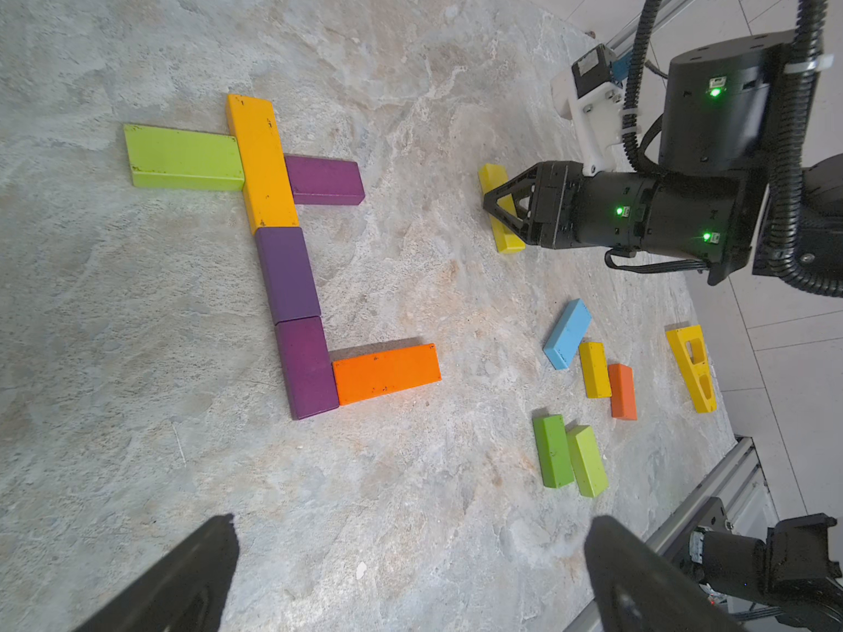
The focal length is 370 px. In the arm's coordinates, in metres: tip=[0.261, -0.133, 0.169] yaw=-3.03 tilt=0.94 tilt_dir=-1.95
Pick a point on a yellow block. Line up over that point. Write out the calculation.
Yellow block: at (508, 239)
Spot straight below the gripper: (271, 486)
Error right in the picture ≈ 0.201 m
Error up in the picture ≈ 0.209 m
Picture right, in the arm's axes = (cos(yaw), sin(yaw)) = (cos(-3.03), sin(-3.03)) = (-0.994, -0.111)
Picture up, in the arm's axes = (-sin(yaw), cos(yaw)) = (0.111, -0.994)
Move = error right · picture right + error up · picture up = 0.201 · (-0.994, -0.111) + 0.209 · (0.111, -0.994) = (-0.177, -0.230) m
New position = tip + move = (0.261, -0.133) + (-0.177, -0.230) = (0.084, -0.363) m
Distance to move = √((-0.177)² + (-0.230)²) = 0.290 m
Already lined up (within 0.02 m)? 0.290 ≥ 0.02, so no
